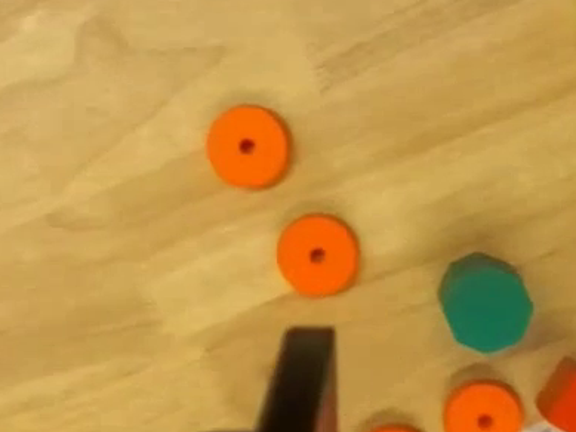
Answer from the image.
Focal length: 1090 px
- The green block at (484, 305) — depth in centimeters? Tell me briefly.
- Roughly 46.3 cm.
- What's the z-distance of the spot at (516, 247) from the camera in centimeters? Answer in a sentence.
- Its depth is about 50.1 cm.
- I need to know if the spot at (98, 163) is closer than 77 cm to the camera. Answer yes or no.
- Yes.
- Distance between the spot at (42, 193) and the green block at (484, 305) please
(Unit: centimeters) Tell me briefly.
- Best guess: 20.7 cm.
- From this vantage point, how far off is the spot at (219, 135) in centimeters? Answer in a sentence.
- It's 49.4 cm away.
